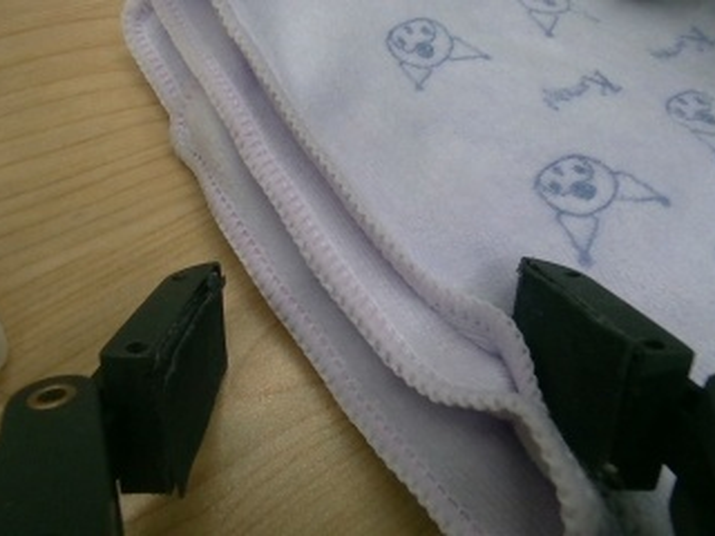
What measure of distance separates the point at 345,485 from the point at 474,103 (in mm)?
96

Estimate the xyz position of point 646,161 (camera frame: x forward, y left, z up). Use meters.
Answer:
(0.108, -0.062, 0.023)

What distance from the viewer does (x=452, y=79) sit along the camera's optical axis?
130 millimetres

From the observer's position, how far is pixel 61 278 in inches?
4.16

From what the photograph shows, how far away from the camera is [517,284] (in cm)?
9.0

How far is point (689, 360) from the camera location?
6.5 cm

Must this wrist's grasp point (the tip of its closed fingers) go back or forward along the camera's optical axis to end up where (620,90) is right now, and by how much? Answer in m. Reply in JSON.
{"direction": "forward", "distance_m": 0.023}

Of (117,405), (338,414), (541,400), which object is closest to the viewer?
(117,405)

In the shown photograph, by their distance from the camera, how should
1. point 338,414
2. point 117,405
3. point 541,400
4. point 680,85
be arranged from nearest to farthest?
point 117,405, point 541,400, point 338,414, point 680,85

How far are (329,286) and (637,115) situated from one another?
0.307 ft

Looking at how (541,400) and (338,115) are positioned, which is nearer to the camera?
(541,400)

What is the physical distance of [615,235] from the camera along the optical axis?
9.8 cm

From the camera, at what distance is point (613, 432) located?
0.07m

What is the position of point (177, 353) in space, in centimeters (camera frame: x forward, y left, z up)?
(6.8, 2.6, -1.2)

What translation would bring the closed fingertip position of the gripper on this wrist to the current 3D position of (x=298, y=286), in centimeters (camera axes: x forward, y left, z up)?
(-0.6, 1.4, 0.3)

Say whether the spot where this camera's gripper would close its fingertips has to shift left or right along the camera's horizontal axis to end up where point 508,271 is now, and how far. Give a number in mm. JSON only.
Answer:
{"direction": "right", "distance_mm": 27}

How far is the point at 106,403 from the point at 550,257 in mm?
80

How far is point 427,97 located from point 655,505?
0.10 metres

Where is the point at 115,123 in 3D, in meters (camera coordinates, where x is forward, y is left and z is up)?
(0.130, 0.067, 0.040)

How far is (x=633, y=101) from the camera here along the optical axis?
0.14 metres

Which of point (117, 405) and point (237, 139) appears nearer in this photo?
point (117, 405)

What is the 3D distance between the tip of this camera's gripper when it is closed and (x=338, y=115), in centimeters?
4.5

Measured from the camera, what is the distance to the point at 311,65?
4.68 inches

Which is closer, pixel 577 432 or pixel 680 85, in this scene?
pixel 577 432

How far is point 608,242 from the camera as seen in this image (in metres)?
0.10

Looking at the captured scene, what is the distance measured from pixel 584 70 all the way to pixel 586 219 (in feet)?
0.21

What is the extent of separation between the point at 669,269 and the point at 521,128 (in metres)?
0.04
